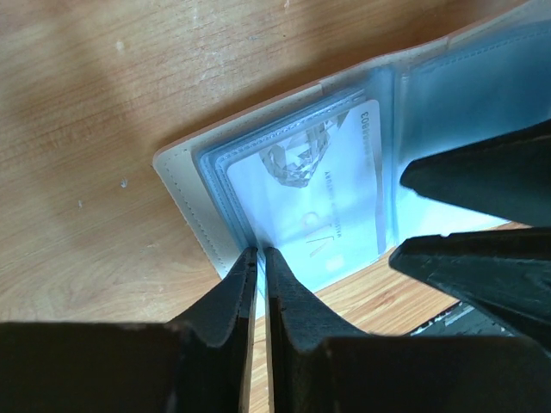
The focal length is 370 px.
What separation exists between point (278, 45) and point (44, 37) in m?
0.06

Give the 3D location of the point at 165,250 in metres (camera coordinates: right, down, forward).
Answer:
(-0.041, 0.017, 0.139)

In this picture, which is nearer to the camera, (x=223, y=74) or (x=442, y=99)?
(x=223, y=74)

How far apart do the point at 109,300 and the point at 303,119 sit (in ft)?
0.32

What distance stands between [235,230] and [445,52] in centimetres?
9.5

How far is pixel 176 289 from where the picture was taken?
151mm

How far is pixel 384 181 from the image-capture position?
0.490 ft

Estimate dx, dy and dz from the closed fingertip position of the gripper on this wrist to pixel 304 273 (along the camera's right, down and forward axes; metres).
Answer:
(0.019, 0.010, 0.014)

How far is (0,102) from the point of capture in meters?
0.09

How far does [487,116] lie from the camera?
143 mm

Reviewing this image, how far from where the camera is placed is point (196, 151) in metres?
0.12

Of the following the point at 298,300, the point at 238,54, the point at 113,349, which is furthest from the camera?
the point at 238,54

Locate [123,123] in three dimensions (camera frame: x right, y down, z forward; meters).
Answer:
(-0.045, -0.024, 0.107)

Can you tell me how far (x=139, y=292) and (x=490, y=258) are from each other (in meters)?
0.12

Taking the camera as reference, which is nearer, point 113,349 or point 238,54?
point 113,349

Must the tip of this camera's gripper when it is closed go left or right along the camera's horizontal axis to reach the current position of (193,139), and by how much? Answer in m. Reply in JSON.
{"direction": "left", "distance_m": 0.019}

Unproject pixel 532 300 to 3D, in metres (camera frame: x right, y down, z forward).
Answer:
(0.072, 0.027, 0.106)

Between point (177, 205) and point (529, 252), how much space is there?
0.10 m

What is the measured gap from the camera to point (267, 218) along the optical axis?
0.442ft

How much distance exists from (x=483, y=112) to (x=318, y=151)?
0.222 feet

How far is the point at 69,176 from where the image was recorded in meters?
0.11

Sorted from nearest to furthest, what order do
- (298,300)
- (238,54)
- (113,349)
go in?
1. (113,349)
2. (298,300)
3. (238,54)

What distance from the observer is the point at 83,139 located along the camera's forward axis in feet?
0.34

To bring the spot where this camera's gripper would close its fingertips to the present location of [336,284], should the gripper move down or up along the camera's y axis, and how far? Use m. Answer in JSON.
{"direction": "down", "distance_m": 0.023}

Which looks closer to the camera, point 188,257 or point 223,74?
point 223,74

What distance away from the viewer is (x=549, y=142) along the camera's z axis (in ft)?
0.36

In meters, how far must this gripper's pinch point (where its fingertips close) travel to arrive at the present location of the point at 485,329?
0.28
